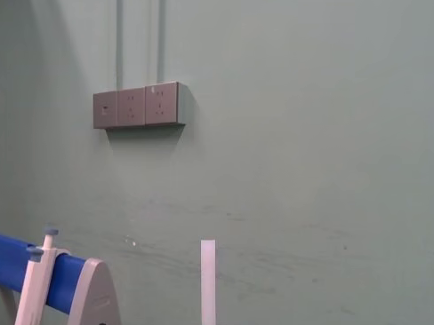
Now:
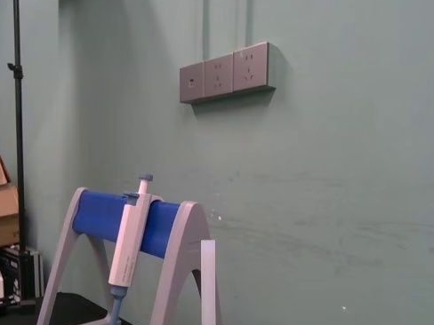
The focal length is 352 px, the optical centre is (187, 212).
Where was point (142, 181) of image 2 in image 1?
[47, 236]
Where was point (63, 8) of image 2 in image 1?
out of view
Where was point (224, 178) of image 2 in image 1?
[138, 206]
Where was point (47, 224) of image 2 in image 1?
out of view
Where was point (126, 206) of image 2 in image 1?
[30, 263]
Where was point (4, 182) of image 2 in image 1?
out of view
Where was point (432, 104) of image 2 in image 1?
[314, 156]
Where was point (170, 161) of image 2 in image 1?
[84, 184]
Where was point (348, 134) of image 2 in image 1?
[248, 174]
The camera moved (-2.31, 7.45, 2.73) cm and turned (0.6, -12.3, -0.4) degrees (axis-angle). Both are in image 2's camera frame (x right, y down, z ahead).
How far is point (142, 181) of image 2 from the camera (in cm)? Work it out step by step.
Match in image 1: (47, 236)
Lens distortion: small
Corrected for the turn = (47, 236) rotated by (-0.6, 12.3, 0.4) degrees = (129, 238)
Disparity in y = 238 - 181 = 57 px
Pixels from centre = 238 - 212 = 26 px
Depth = (focal length * move down - pixels from centre * move ahead) / disparity = (352 * 7.45 - 26 * 2.73) / 57 = (2622.4 - 70.98) / 57 = 2551.42 / 57 = 44.8 cm
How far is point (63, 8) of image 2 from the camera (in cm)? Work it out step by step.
Match in image 1: out of view, so can't triangulate
Depth: about 137.8 cm
